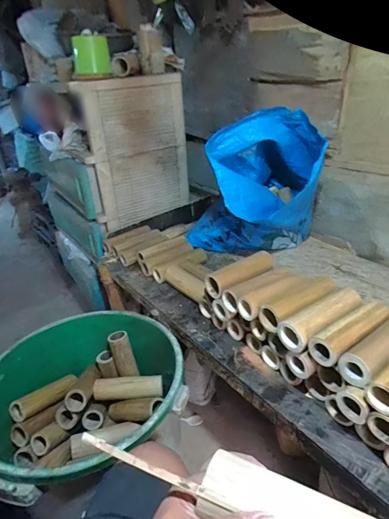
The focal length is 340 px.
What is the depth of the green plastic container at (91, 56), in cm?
104.8
